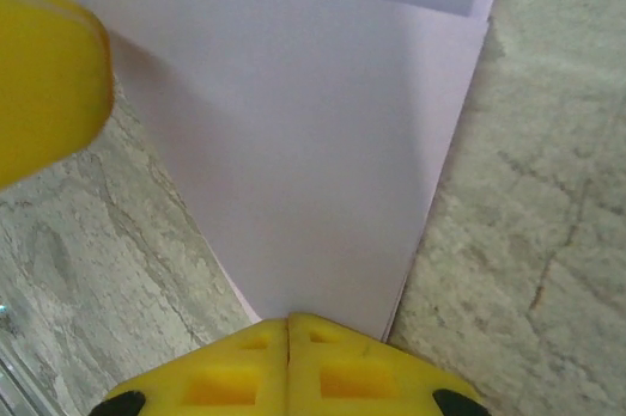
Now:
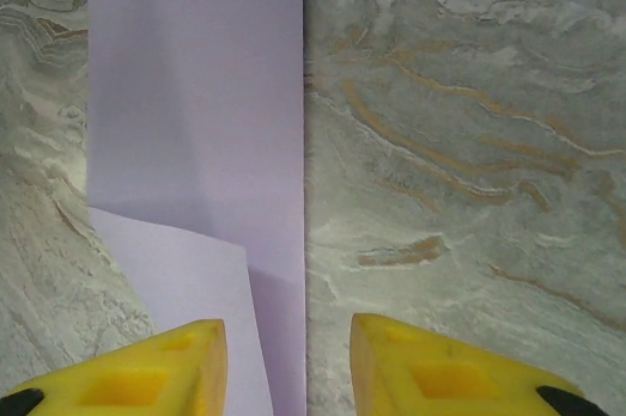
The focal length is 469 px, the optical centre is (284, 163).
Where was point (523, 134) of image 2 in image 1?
out of view
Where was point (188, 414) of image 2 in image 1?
on the gripper
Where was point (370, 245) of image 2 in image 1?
out of view
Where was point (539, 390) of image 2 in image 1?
on the gripper
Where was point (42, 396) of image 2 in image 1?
on the gripper
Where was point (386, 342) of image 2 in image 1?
on the gripper
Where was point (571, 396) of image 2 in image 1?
on the gripper
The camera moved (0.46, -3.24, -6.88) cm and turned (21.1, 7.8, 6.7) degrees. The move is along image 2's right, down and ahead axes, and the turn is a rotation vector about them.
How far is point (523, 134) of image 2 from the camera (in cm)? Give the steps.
Match in image 1: out of view, so can't triangulate
Depth ≈ 11.1 cm
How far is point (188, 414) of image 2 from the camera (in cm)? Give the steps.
Match in image 1: it moves with the camera, so can't triangulate
Depth ≈ 6.2 cm
